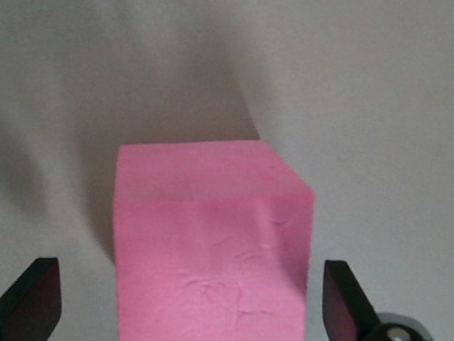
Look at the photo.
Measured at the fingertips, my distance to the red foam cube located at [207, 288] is 3.9 centimeters.
